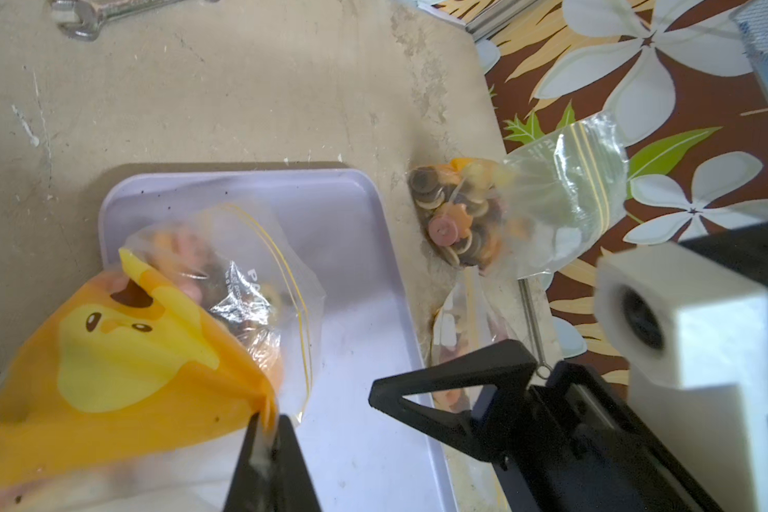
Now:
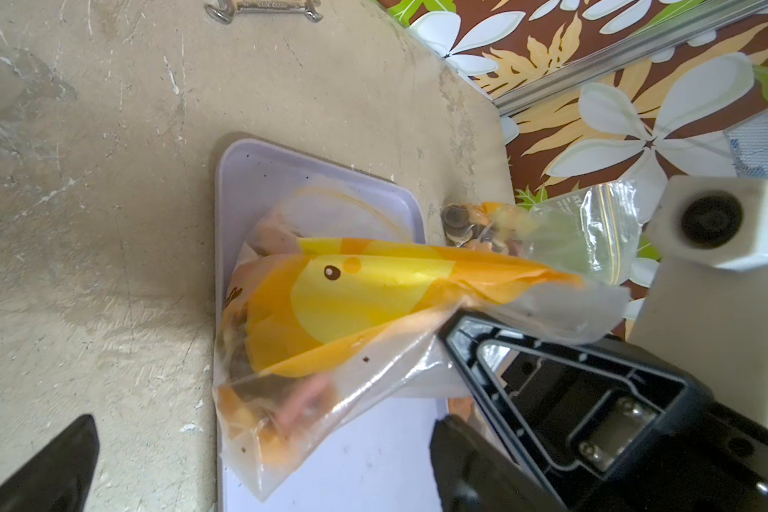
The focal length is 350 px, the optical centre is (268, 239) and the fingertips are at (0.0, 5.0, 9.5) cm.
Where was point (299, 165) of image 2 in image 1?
[211, 183]
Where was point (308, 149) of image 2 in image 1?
[225, 157]
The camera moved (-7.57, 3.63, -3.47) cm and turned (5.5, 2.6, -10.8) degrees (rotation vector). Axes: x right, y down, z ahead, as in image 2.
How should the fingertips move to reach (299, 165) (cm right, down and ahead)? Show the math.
In image 1: (211, 183)
Lens distortion: small
With the camera's turn undone = (211, 183) rotated by (-5.5, -2.6, 10.8) degrees = (204, 205)
Parallax in x = 204 − 299 = -95 px
Pixels from centre = 204 − 268 = -64 px
Depth = (focal length × move right − pixels from centre × move ahead) / parallax = (350 × (-7.57) − (-64) × (-3.47)) / (-95) = (-2649.5 − 222.08) / (-95) = -2871.58 / (-95) = 30.2 cm
Right of the camera ≈ 2.7 cm
Down from the camera ≈ -6.0 cm
Offset = (right, down, depth) − fingertips = (2.7, -6.0, 30.2) − (0.0, 5.0, 9.5) = (2.7, -11.0, 20.7) cm
Between the fingers? no
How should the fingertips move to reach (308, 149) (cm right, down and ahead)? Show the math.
In image 1: (225, 157)
Lens distortion: small
With the camera's turn undone = (225, 157) rotated by (-5.5, -2.6, 10.8) degrees = (223, 183)
Parallax in x = 223 − 308 = -85 px
Pixels from centre = 223 − 268 = -45 px
Depth = (focal length × move right − pixels from centre × move ahead) / parallax = (350 × (-7.57) − (-45) × (-3.47)) / (-85) = (-2649.5 − 156.15) / (-85) = -2805.65 / (-85) = 33.0 cm
Right of the camera ≈ 3.8 cm
Down from the camera ≈ -8.0 cm
Offset = (right, down, depth) − fingertips = (3.8, -8.0, 33.0) − (0.0, 5.0, 9.5) = (3.8, -13.0, 23.5) cm
Between the fingers? no
